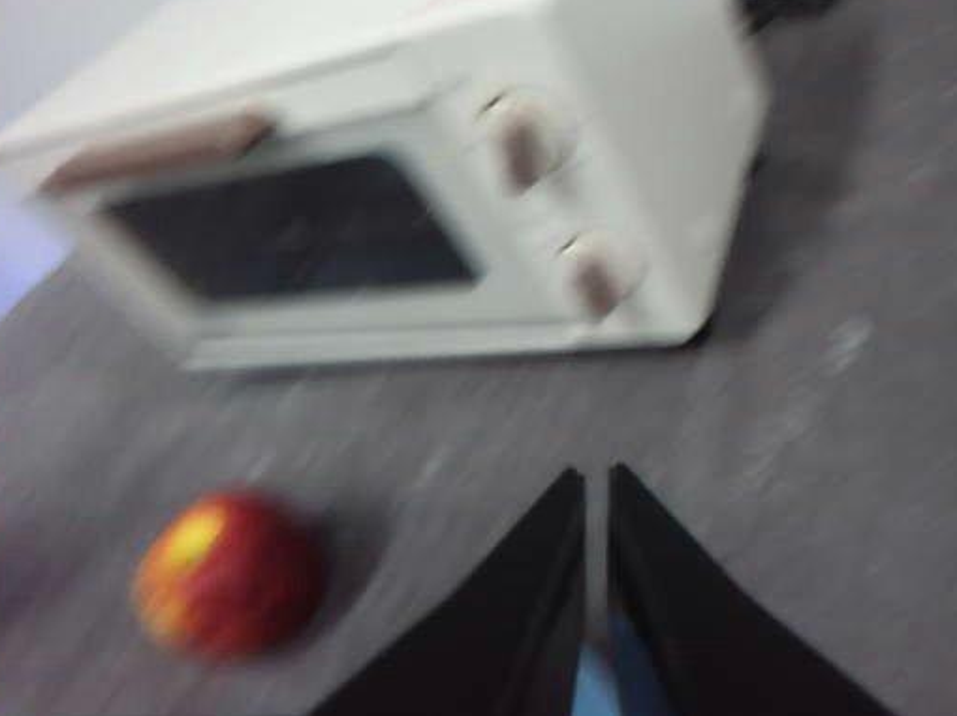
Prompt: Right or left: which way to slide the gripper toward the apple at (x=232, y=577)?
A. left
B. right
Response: A

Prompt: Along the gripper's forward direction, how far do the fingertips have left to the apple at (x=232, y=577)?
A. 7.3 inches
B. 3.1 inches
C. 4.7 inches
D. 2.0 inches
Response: A

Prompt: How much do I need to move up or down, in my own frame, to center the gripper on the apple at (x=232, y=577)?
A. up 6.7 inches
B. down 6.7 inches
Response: B

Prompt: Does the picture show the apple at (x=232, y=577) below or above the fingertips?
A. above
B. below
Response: B

